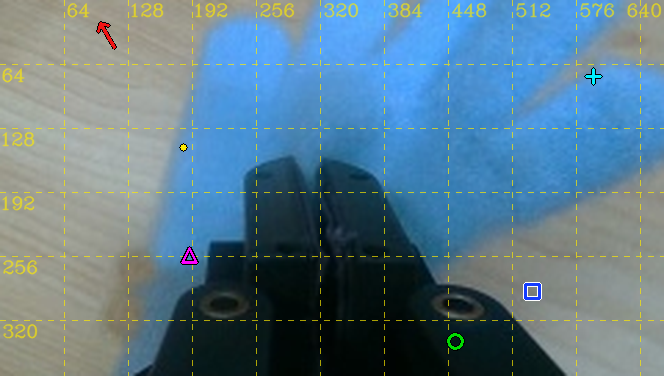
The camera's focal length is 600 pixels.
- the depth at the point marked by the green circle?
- 2.7 in
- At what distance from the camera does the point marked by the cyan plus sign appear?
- 8.8 in
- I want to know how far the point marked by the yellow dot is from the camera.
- 8.0 in
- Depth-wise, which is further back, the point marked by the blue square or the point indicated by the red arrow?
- the point indicated by the red arrow
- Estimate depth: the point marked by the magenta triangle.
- 7.3 in
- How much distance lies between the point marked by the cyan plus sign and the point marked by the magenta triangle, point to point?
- 6.0 in
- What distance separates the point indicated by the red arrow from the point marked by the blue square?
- 7.2 in
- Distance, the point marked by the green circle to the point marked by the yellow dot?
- 6.0 in
